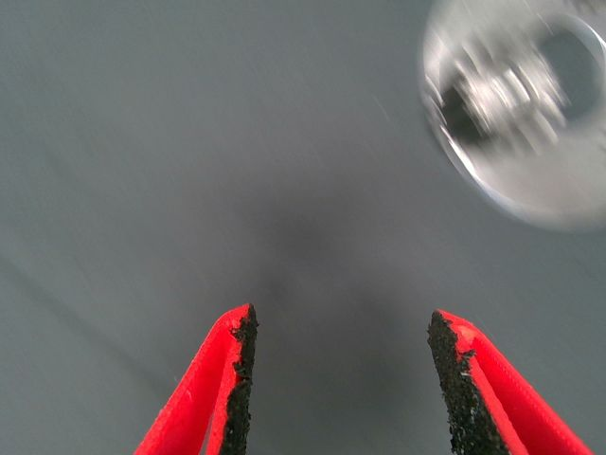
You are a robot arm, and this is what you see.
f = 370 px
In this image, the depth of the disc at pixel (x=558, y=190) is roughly 17 cm.
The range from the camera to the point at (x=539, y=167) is 17 cm.
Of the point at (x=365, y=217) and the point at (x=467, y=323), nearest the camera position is the point at (x=467, y=323).
